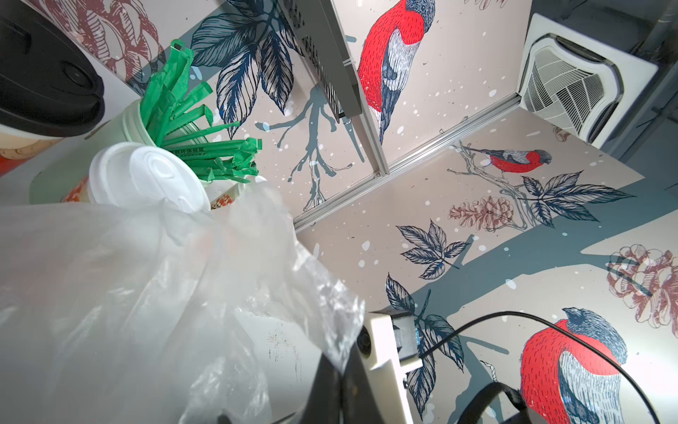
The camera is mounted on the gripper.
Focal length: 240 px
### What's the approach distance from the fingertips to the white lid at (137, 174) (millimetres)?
100

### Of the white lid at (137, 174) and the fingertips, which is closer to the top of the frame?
the white lid at (137, 174)

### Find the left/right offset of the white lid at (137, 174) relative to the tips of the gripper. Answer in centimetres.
left by 14.3

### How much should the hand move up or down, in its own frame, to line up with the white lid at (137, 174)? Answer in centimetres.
up by 3.1

